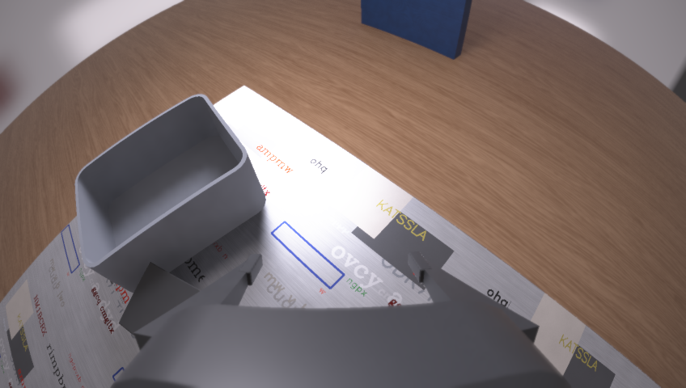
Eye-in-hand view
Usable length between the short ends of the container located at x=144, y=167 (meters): 0.147 meters
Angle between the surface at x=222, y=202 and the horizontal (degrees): 90°
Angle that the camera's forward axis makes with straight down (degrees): 34°
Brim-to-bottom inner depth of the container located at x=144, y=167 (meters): 0.054 meters
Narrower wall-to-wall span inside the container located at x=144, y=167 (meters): 0.113 meters
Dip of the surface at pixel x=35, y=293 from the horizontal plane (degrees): 0°
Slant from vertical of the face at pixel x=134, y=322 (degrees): 90°
